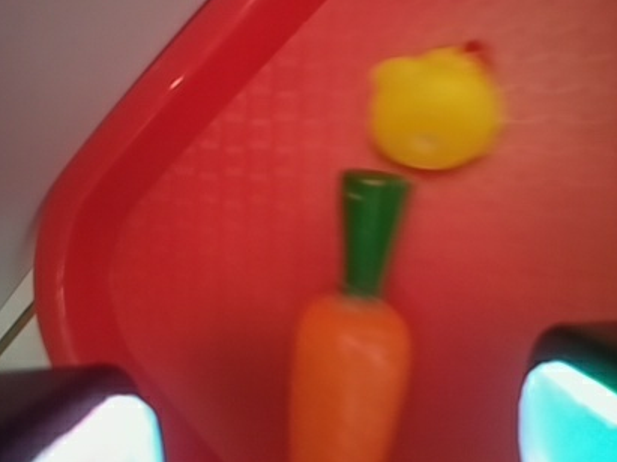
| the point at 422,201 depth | 5.3 inches |
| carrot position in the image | 349,411 |
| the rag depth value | not visible |
